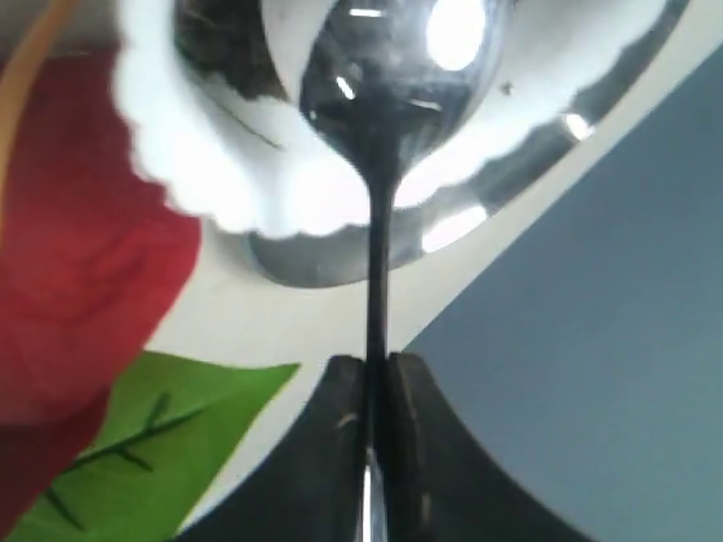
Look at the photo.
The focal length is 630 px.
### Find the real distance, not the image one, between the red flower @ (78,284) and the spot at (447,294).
Approximately 18.8 in

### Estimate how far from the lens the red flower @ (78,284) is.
Approximately 5.3 in

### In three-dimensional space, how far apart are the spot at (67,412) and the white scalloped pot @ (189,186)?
Approximately 2.1 in

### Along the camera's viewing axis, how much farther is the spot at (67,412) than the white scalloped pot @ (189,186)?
Approximately 1.0 in

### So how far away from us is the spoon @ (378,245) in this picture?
Approximately 4.5 in

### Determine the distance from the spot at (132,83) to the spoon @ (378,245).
Approximately 2.1 in

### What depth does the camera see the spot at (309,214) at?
Approximately 5.1 in

